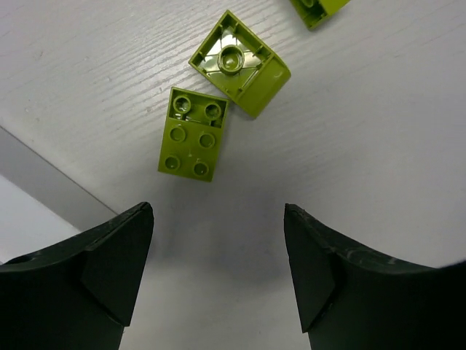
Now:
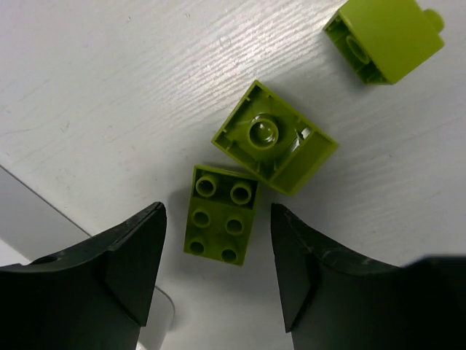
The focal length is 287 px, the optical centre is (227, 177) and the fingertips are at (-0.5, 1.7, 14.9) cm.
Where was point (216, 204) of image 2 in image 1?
[191, 123]
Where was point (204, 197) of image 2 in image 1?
[180, 115]
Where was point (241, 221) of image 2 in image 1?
[212, 136]
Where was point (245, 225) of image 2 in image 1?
[216, 140]
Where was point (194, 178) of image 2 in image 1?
[170, 98]
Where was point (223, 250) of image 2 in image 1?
[196, 164]
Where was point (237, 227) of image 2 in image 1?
[208, 141]
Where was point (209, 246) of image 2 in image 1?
[183, 162]
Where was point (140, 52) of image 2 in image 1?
out of view
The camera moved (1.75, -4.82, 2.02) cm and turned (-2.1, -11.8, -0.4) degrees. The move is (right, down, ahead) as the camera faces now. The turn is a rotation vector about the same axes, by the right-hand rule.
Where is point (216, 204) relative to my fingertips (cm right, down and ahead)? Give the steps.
Same point in image 1: (191, 123)
Lens distortion: small
With the camera's turn undone = (191, 123) rotated by (2.1, 11.8, 0.4) degrees = (251, 112)
Parallax in y = 112 - 204 = -92 px
Pixels from centre = 112 - 177 = -65 px
Depth = (focal length · move down - pixels from centre · move ahead) / parallax = (287 · (-4.82) - (-65) · 2.02) / (-92) = (-1383.34 - (-131.3)) / (-92) = -1252.04 / (-92) = 13.6 cm
Right of the camera = (x - centre x) · depth / focal length = (216 - 227) · 13.6 / 287 = -0.5 cm
Down from the camera = (y - centre y) · depth / focal length = (204 - 177) · 13.6 / 287 = 1.3 cm
From the fingertips = (right, down, depth) - fingertips = (-0.5, 1.3, 13.6) - (-0.5, 1.7, 14.9) = (0.0, -0.4, -1.3) cm
Would closing now pinch that exact spot? maybe
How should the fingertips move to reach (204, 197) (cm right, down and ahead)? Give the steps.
Same point in image 1: (180, 115)
Lens distortion: small
With the camera's turn undone = (180, 115) rotated by (2.1, 11.8, 0.4) degrees = (240, 105)
Parallax in y = 105 - 197 = -92 px
Pixels from centre = 105 - 177 = -72 px
Depth = (focal length · move down - pixels from centre · move ahead) / parallax = (287 · (-4.82) - (-72) · 2.02) / (-92) = (-1383.34 - (-145.44)) / (-92) = -1237.9 / (-92) = 13.5 cm
Right of the camera = (x - centre x) · depth / focal length = (204 - 227) · 13.5 / 287 = -1.1 cm
Down from the camera = (y - centre y) · depth / focal length = (197 - 177) · 13.5 / 287 = 0.9 cm
From the fingertips = (right, down, depth) - fingertips = (-1.1, 0.9, 13.5) - (-0.5, 1.7, 14.9) = (-0.6, -0.8, -1.4) cm
Would closing now pinch that exact spot? maybe
